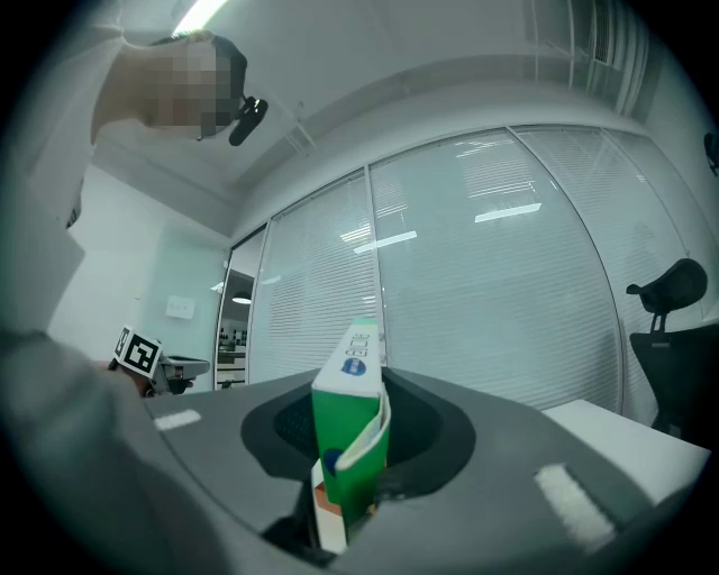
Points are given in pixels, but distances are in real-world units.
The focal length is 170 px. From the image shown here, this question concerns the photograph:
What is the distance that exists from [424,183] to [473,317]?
0.76 metres

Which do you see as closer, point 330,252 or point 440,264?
point 440,264

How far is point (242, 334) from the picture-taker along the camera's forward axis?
3487 mm

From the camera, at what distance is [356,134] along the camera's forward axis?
1.33 m

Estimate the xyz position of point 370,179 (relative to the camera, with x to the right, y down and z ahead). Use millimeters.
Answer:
(64, -717, 1050)

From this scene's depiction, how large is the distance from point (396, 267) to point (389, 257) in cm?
6.7

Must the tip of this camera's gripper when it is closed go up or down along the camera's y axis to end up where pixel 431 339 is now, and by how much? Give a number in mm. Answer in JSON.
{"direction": "down", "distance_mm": 173}

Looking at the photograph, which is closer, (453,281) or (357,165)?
(453,281)

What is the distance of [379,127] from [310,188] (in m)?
0.85

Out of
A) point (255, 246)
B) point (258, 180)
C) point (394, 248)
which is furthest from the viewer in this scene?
point (258, 180)

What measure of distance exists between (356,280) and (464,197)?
71.0 centimetres

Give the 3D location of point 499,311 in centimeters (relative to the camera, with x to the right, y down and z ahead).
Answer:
(53.7, 10.8, 54.6)

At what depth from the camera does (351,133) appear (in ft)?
4.55

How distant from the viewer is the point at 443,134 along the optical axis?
885 mm

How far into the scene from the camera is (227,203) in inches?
79.40

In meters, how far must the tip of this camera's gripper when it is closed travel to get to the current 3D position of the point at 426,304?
0.65

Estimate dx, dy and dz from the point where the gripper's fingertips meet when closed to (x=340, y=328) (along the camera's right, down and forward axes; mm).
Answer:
(-94, 175, 737)

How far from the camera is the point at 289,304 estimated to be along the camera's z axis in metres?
1.07

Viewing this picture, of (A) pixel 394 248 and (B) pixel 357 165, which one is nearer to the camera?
(A) pixel 394 248

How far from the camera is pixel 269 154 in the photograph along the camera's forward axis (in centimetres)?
174.6

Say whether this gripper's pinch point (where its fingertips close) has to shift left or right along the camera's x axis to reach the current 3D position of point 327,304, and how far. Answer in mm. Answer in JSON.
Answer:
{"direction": "left", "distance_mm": 178}

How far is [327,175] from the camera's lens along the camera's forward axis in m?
1.29

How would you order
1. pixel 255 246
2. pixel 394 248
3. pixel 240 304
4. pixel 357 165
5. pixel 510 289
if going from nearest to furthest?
1. pixel 510 289
2. pixel 394 248
3. pixel 357 165
4. pixel 255 246
5. pixel 240 304

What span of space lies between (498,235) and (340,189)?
1.08 meters

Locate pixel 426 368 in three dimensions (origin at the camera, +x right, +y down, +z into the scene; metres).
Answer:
(0.263, 0.342, 0.614)

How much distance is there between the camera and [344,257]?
0.97 m

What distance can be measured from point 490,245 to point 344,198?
0.96 metres
